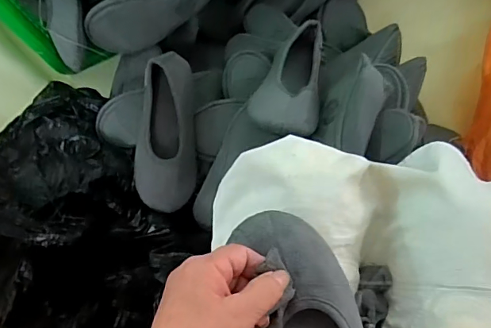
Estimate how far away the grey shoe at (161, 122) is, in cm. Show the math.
Opposite edges: (166, 53), (166, 212)
Physical span parallel to the image plane ≈ 24.8 cm
Apparent span = 212 - 53 = 159 px
Focal length ≈ 450 px
Depth = focal length * physical span / apparent span = 450 * 24.8 / 159 = 70.2 cm
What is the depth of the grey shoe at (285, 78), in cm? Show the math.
Opposite edges: (310, 19), (304, 137)
Physical span parallel to the image plane ≈ 16.5 cm
Apparent span = sqrt((310 - 304)^2 + (137 - 19)^2) = 118 px
Depth = focal length * physical span / apparent span = 450 * 16.5 / 118 = 62.9 cm
